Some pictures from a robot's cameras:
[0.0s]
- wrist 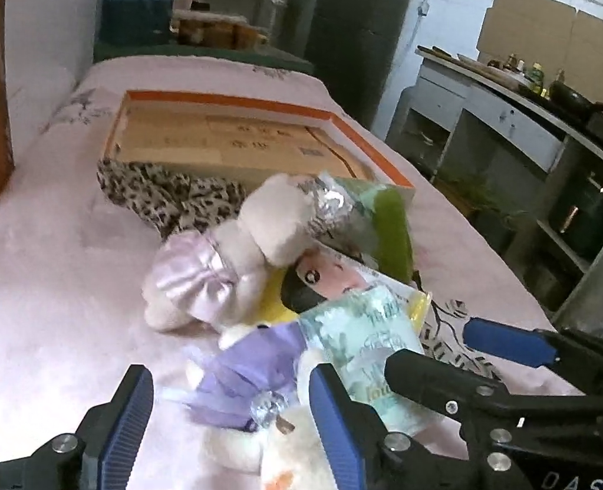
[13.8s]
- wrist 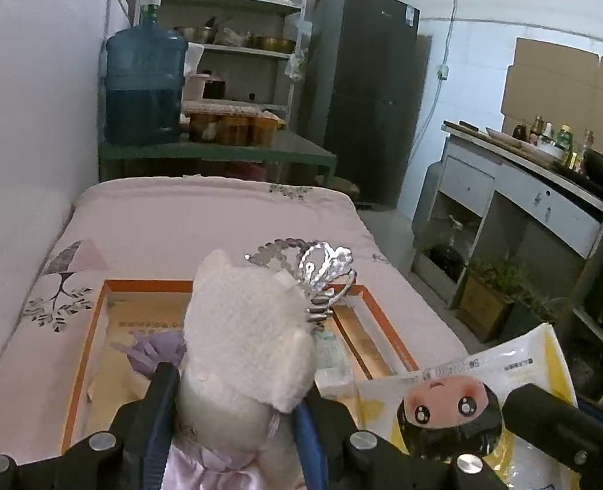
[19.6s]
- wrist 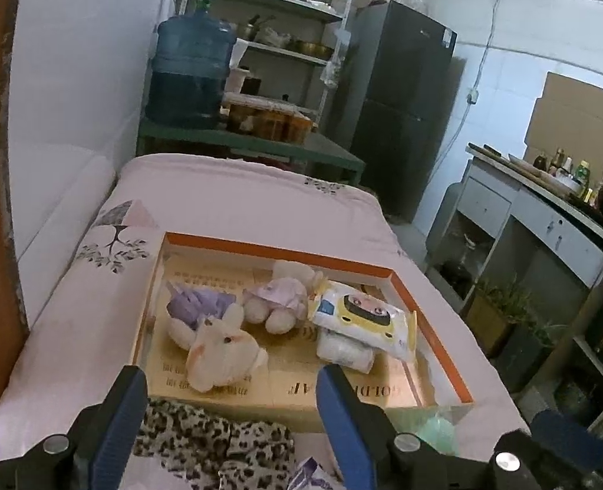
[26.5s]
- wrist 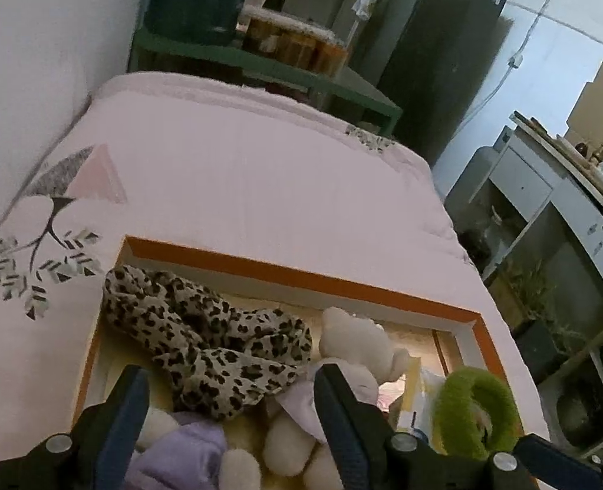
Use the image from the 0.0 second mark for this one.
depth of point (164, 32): 1073 mm.
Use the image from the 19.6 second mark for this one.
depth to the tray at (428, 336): 382 mm.
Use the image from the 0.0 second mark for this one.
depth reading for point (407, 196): 378 mm.
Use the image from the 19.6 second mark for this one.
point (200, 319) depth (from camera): 277 mm.
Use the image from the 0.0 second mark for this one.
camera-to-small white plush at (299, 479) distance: 110 mm.
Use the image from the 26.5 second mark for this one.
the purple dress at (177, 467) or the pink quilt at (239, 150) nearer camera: The purple dress.
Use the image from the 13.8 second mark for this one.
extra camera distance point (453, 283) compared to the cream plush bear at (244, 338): 1455 mm.
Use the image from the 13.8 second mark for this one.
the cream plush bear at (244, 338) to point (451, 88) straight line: 2482 mm.
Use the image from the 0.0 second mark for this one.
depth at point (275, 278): 206 mm.
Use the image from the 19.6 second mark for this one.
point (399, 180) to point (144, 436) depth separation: 2349 mm.
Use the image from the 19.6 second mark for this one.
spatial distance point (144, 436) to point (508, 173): 1559 mm.
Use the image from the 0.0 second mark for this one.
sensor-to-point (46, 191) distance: 253 mm.
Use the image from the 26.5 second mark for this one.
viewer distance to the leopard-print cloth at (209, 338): 179 mm.
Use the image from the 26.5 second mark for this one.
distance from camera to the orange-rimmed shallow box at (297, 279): 237 mm.
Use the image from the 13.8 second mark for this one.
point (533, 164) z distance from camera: 1079 mm.
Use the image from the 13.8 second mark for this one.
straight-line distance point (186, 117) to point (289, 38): 1453 mm.
